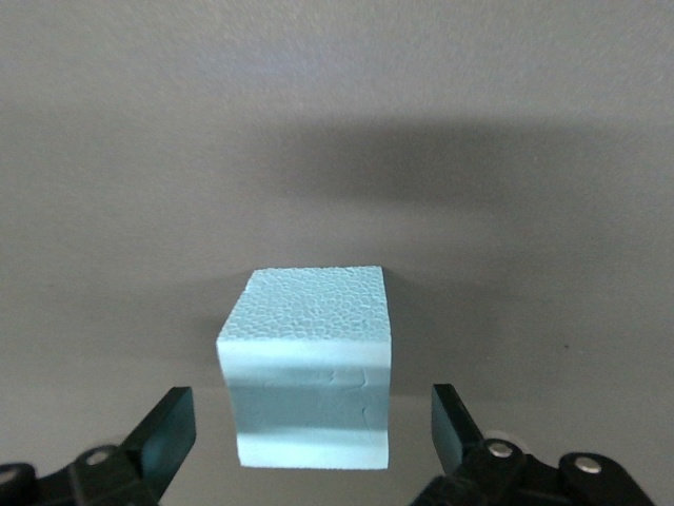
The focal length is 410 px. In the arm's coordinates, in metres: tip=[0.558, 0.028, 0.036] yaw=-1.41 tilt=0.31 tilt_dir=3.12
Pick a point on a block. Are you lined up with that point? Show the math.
Block: pixel (305, 337)
Where the gripper would land: (314, 412)
Error right in the image ~ 0.002 m
Error up in the image ~ 0.048 m
Image right, in the arm's axes = (cos(yaw), sin(yaw)) = (cos(-1.41), sin(-1.41)) = (0.160, -0.987)
Image up, in the arm's axes = (-sin(yaw), cos(yaw)) = (0.987, 0.160)
Move = error right * image right + error up * image up = 0.002 * (0.160, -0.987) + 0.048 * (0.987, 0.160) = (0.048, 0.006) m
Goal = tip + move = (0.558, 0.028) + (0.048, 0.006) = (0.606, 0.034) m
Distance to move = sqrt(0.048**2 + 0.006**2) = 0.048 m
Lined up (within 0.02 m)? 0.048 >= 0.02, so no
